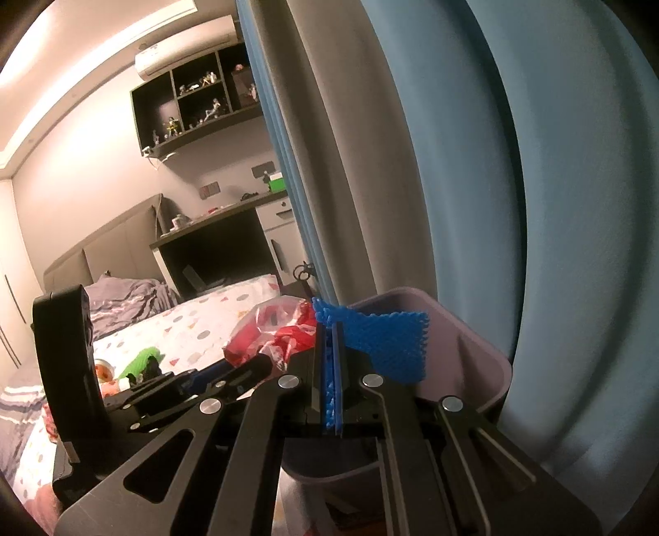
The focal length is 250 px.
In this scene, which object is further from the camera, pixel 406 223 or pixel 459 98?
pixel 406 223

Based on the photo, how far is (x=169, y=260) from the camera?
1.42 m

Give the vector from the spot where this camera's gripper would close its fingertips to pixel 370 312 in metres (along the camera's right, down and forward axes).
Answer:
(0.063, 0.026, 0.237)

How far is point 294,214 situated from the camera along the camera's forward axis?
139.5 cm

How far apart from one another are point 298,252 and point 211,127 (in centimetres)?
111.6

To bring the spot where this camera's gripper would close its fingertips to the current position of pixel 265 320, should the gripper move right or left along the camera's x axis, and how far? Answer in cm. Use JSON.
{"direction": "left", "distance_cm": 5.2}

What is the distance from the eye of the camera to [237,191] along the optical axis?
1830mm

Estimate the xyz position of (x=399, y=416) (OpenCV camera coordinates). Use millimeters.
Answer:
(21, 42, 62)

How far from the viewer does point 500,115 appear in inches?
4.76

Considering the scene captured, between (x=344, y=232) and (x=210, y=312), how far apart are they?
0.38 m

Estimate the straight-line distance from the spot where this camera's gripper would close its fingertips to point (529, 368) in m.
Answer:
0.15

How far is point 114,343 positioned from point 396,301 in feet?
2.58

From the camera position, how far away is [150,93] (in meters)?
1.24

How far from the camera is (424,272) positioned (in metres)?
0.34

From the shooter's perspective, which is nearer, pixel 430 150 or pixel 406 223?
pixel 430 150

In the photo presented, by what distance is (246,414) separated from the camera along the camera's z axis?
0.206 ft

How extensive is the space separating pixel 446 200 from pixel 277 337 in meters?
0.19

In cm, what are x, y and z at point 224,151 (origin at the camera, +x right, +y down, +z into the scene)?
(-78.9, -91.2, 169.6)

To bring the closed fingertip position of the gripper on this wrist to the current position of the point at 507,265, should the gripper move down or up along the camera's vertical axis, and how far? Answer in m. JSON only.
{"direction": "up", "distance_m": 0.040}

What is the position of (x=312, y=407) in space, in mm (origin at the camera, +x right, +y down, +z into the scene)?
(-5, 44, 73)

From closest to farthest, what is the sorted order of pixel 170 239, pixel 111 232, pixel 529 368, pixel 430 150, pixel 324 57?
pixel 529 368 → pixel 430 150 → pixel 324 57 → pixel 170 239 → pixel 111 232

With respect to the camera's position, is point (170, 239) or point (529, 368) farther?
point (170, 239)

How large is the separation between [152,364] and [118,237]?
6.010 ft

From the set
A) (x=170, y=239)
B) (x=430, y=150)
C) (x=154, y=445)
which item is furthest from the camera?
(x=170, y=239)

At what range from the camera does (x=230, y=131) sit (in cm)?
164.8

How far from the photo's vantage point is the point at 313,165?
40.2cm
